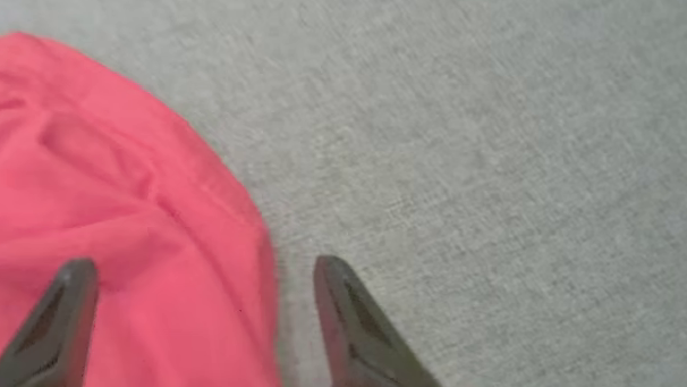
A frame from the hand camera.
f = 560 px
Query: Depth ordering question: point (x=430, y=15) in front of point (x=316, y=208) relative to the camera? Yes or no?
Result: No.
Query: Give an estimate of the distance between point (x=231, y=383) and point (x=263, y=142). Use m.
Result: 0.084 m.
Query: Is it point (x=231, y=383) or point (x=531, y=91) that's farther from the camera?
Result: Point (x=531, y=91).
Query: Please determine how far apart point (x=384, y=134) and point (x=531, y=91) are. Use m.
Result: 0.050 m.
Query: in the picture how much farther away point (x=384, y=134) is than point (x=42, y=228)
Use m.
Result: 0.043 m.
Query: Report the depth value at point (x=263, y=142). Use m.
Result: 0.189 m.
